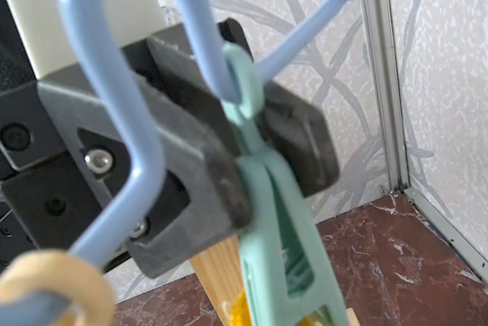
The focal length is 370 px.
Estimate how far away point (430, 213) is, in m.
0.617
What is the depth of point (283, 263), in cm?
7.8
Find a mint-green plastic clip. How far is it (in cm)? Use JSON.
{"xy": [291, 284], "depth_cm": 8.6}
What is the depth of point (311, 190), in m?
0.075
